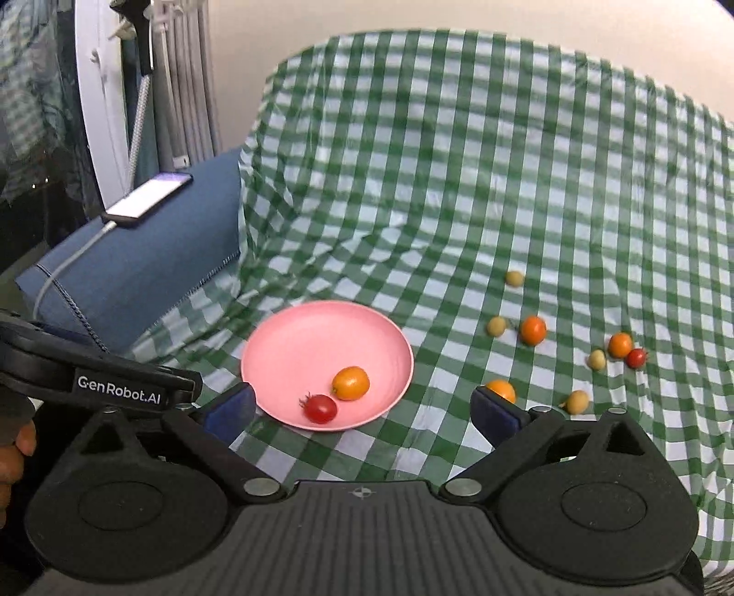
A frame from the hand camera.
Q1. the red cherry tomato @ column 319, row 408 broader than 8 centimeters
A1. nope

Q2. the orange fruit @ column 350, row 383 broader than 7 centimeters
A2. nope

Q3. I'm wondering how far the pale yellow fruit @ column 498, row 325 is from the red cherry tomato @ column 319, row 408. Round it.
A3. 27 centimeters

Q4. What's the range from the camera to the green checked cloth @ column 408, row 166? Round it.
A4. 65 centimeters

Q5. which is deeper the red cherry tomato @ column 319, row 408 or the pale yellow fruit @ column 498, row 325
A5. the pale yellow fruit

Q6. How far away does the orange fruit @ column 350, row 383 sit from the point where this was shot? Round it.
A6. 35 centimeters

